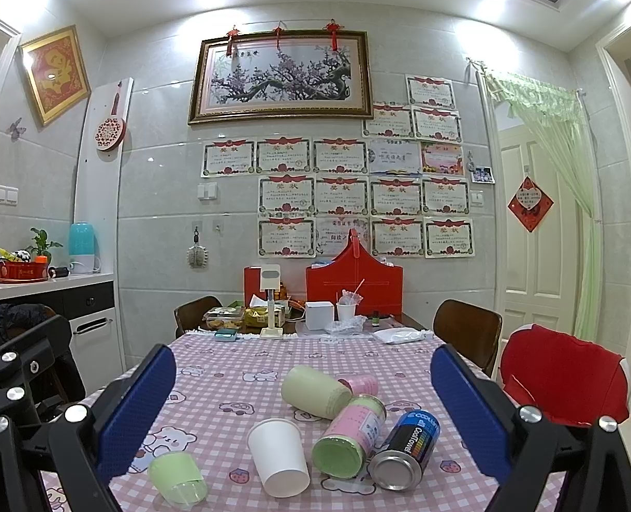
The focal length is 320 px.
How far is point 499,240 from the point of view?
59.41 inches

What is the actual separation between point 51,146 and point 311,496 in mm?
1932

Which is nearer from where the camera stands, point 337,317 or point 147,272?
point 337,317

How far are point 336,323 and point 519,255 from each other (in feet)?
6.05

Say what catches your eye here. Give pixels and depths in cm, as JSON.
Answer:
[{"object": "can", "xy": [402, 449], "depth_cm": 29.8}]

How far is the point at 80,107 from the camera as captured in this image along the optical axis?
1430 millimetres

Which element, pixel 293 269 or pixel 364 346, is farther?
pixel 293 269

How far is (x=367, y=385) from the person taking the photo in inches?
20.61

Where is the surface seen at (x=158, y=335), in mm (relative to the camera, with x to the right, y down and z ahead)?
(-839, 430, 1529)

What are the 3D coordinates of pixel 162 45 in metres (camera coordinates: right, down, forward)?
(-0.942, -1.332, 1.517)

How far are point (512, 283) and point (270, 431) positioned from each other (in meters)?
2.43

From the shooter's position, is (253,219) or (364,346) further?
(253,219)

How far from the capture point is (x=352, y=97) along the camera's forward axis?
4.895 feet

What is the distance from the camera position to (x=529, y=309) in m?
2.02

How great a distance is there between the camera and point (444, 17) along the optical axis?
1494 millimetres

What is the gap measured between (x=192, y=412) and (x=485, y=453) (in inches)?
21.14

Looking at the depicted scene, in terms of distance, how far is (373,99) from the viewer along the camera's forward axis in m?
1.50

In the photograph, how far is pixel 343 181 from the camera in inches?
59.55
